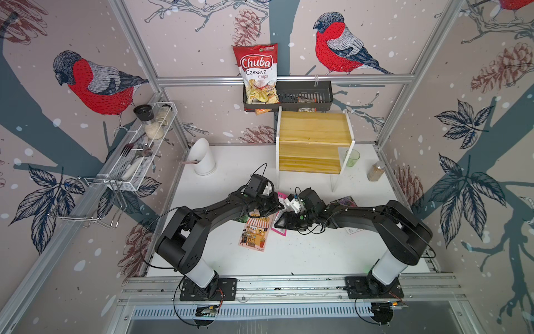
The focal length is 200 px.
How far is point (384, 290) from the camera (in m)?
0.64
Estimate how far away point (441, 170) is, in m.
0.82
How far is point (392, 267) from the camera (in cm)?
55.5
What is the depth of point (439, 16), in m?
0.78
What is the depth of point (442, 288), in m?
0.76
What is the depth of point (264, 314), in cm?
70.6
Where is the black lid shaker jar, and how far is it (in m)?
(153, 128), 0.793 m
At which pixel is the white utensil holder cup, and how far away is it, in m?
(199, 150), 1.060 m
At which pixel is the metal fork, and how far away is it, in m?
(127, 148), 0.717 m
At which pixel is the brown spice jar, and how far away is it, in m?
(376, 171), 0.999 m
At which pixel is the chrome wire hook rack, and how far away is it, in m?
(89, 201), 0.582 m
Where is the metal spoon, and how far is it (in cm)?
(147, 152), 71.9 cm
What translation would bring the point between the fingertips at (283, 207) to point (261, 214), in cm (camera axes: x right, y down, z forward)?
-9.1, 1.4, -5.9
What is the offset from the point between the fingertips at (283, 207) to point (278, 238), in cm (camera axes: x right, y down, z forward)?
-2.2, 13.3, -0.7
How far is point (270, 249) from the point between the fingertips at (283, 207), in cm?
17.9
